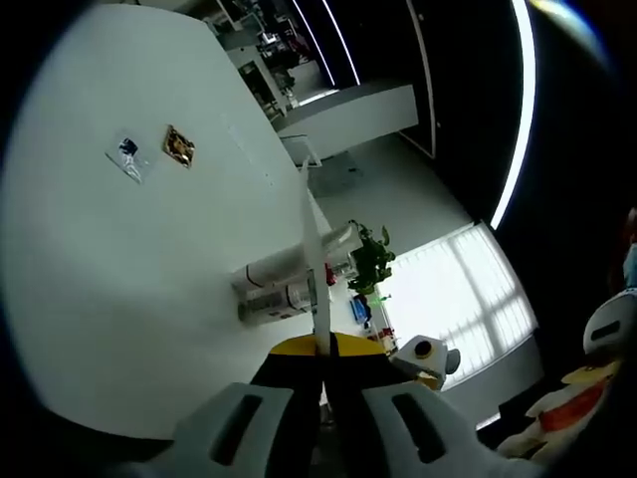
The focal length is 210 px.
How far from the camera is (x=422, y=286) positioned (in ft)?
7.531

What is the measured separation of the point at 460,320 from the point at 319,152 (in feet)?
9.660

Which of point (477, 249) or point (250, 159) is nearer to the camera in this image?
point (250, 159)

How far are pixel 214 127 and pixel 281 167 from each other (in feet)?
1.606

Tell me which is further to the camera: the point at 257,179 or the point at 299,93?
the point at 299,93

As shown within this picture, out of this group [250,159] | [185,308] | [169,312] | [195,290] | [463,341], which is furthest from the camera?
[463,341]

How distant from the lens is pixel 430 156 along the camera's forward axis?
121.42 inches

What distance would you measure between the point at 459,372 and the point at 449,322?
63.4cm

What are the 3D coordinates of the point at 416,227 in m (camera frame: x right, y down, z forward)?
(1.295, -0.155, 2.686)

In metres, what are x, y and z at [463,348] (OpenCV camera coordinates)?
(1.568, 1.214, 1.710)

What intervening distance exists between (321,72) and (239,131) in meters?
5.348

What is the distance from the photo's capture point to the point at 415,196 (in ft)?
9.616

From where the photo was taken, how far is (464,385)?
142.6 centimetres

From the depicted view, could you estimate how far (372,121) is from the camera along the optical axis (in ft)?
8.773

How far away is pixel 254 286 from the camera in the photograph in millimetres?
274

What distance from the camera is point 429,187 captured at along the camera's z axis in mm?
2937

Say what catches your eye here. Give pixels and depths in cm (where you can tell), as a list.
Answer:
- clear-capped bottle [279, 301]
- thin flat sachet [318, 299]
- white table [119, 299]
- white tube [299, 259]: 25.7 cm

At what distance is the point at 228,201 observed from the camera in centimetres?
35.0
